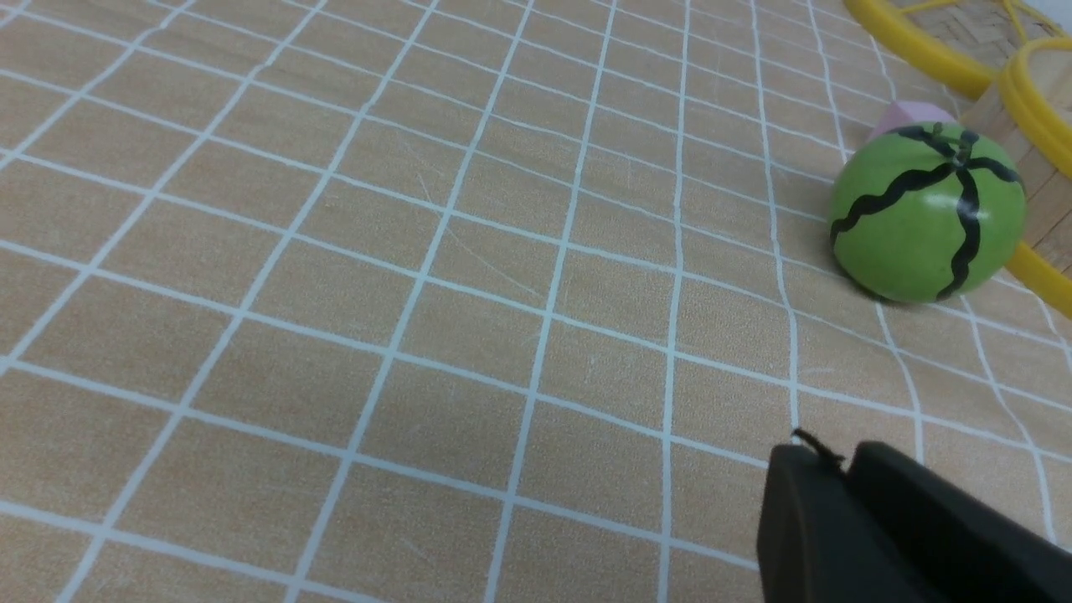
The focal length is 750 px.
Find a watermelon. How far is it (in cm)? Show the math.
Position in the image: (928, 203)
Edges: (926, 124), (926, 301)
Apparent size = 301 − 124 = 177 px
Actual size ≈ 7.2 cm
Depth = focal length × actual size / apparent size = 750 × 7.2 / 177 = 30.5 cm
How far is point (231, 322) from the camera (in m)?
0.233
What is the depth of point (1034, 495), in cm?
28.0
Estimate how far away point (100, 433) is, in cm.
19.8
